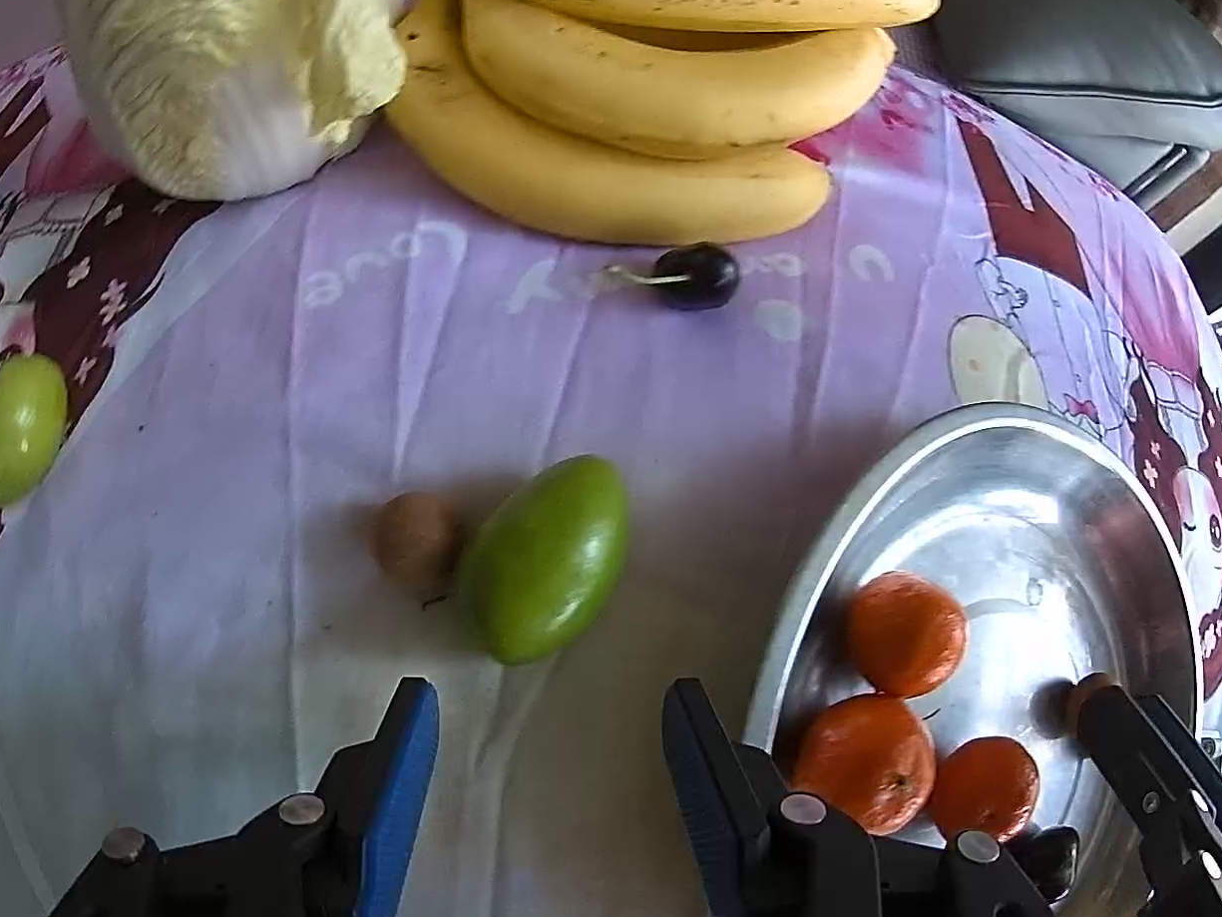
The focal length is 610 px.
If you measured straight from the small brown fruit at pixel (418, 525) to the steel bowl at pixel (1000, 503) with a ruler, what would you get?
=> 192 millimetres.
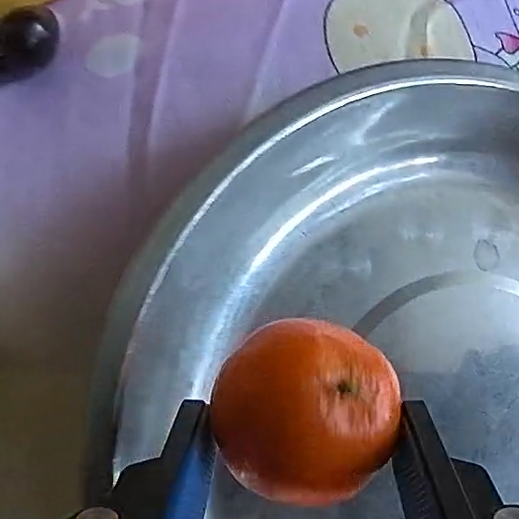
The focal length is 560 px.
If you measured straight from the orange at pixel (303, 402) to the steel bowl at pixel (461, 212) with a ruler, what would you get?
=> 107 millimetres.
